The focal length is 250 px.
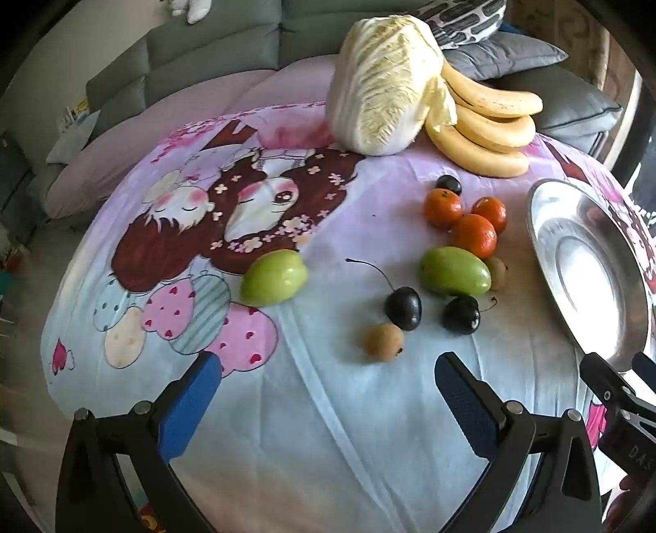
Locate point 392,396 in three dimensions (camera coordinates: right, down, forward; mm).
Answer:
(43, 74, 147)

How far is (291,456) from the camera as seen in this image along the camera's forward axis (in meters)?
0.13

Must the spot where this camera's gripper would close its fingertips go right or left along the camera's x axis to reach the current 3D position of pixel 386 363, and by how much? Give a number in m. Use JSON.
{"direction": "right", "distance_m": 0.040}

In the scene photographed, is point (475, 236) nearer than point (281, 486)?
No

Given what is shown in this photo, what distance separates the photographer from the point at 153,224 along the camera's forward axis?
0.24 meters

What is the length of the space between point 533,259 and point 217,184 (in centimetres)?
35.4

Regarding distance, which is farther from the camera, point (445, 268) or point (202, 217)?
point (202, 217)

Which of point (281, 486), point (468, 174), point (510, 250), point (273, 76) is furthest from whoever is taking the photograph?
point (273, 76)

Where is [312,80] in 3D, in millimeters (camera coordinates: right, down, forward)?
(-35, -490, 464)

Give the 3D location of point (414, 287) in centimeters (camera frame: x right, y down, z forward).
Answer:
(6.7, 0.4, 18.4)

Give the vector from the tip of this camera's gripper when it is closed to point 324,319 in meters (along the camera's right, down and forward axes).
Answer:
(-0.001, -0.008, 0.050)

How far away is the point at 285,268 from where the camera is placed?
0.575 ft

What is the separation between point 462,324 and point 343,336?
8.4 centimetres

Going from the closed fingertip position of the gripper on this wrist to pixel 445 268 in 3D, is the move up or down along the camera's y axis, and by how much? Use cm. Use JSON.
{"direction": "up", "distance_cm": 4.4}

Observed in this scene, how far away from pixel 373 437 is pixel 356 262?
0.13 m

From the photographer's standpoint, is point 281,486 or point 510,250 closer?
point 281,486

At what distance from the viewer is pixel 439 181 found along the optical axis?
0.22 meters

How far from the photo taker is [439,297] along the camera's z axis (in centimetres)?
17.7

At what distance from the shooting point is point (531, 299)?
0.16 m

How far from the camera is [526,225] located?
0.20m

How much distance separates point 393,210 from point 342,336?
0.13m

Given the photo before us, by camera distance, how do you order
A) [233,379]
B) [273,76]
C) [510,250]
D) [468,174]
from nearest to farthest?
[233,379]
[510,250]
[468,174]
[273,76]

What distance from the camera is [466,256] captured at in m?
0.16

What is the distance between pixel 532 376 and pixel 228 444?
0.23 metres

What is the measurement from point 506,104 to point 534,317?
0.805 feet

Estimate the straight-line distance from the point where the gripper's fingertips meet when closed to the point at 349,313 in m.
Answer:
0.05

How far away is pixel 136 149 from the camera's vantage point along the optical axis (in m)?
0.53
